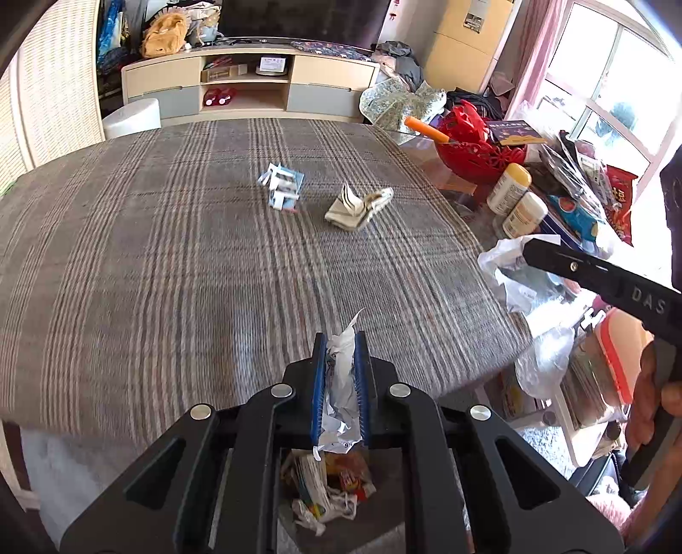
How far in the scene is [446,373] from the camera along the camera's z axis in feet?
0.69

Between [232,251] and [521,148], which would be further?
[521,148]

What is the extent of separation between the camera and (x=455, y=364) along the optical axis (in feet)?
0.71

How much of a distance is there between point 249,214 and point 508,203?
42.0 centimetres

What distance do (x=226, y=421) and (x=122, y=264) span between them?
23.0 centimetres

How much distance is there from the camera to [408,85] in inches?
53.59

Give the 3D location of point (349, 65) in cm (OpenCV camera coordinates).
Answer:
(4.3, -115.2, 111.1)

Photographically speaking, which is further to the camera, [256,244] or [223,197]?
[223,197]

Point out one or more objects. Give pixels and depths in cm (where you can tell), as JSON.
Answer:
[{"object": "crumpled beige packet", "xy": [358, 206], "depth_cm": 27.8}, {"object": "plaid-covered table", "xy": [170, 255], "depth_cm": 21.6}, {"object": "red basket", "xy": [473, 145], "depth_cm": 38.2}, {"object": "white stool", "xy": [132, 117]}, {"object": "TV cabinet", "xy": [247, 81], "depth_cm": 107.6}, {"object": "crushed blue-and-white carton", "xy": [281, 185], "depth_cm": 28.2}]

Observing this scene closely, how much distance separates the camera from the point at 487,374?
0.734ft

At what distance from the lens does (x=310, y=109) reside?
4.260ft

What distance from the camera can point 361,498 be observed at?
31.8 centimetres

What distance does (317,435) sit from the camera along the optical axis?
6.5 cm

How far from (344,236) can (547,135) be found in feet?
1.79

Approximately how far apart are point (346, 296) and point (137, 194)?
0.975 ft

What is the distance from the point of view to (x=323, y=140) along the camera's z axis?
1.385ft

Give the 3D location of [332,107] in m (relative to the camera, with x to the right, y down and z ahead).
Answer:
(-0.057, -0.982, 1.316)
